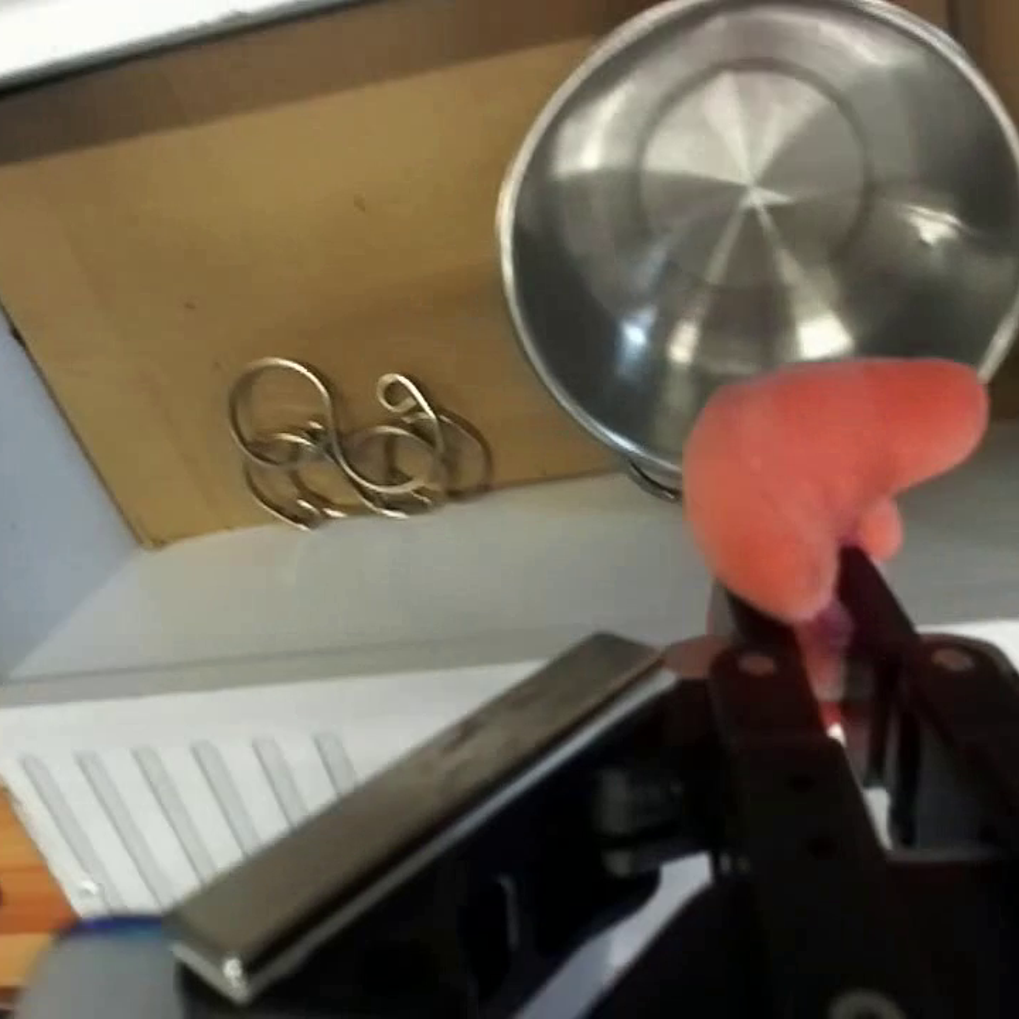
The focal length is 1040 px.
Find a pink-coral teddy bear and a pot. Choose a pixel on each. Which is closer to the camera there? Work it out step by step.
Pink-coral teddy bear: at (820, 453), depth ≈ 15.1 cm
Pot: at (745, 200), depth ≈ 25.8 cm
Comparison: 15.1 < 25.8
Answer: pink-coral teddy bear
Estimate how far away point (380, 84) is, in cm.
27.6
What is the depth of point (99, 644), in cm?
30.6
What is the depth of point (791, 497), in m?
0.149
